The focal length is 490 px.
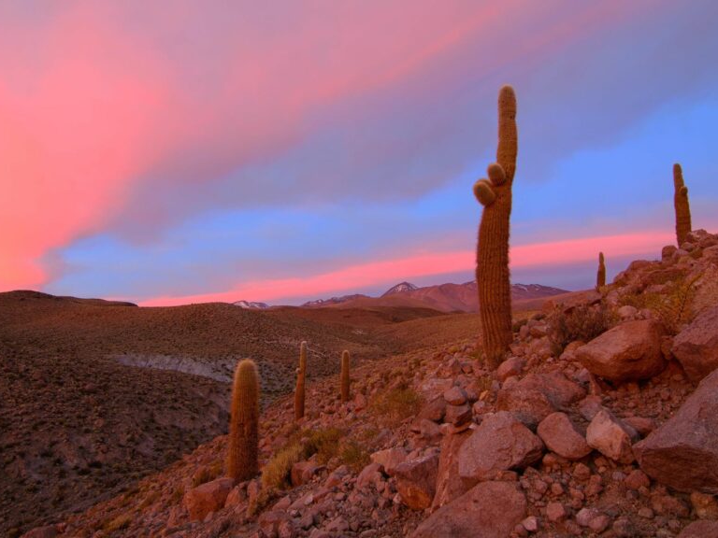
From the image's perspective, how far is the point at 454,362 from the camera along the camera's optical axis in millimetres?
9945

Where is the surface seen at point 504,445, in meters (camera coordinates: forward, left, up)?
(4.42, -1.29, -1.57)

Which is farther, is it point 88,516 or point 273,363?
point 273,363

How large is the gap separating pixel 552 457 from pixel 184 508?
7.47 meters

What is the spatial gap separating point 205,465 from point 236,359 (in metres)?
22.1

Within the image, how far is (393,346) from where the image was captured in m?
49.8

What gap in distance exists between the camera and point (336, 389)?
1833cm

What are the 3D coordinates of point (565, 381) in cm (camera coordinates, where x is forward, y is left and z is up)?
(580, -239, -131)

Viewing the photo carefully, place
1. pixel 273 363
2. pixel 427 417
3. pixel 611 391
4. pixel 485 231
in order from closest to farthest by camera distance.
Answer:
pixel 611 391, pixel 427 417, pixel 485 231, pixel 273 363

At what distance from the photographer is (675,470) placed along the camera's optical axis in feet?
11.7

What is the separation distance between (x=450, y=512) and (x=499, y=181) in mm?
7387

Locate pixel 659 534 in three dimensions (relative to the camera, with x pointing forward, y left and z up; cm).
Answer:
(331, -198, -176)

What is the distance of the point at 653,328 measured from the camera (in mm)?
5304

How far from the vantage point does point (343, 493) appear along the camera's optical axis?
5832 mm

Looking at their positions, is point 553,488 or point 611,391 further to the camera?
point 611,391

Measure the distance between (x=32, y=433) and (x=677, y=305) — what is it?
1937 centimetres

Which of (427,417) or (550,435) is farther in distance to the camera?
(427,417)

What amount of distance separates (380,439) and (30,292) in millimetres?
76659

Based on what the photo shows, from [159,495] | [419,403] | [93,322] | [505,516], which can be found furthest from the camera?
[93,322]

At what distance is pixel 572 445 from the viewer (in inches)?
165

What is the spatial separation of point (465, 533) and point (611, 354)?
262cm

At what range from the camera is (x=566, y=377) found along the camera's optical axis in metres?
6.06

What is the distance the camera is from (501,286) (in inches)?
384
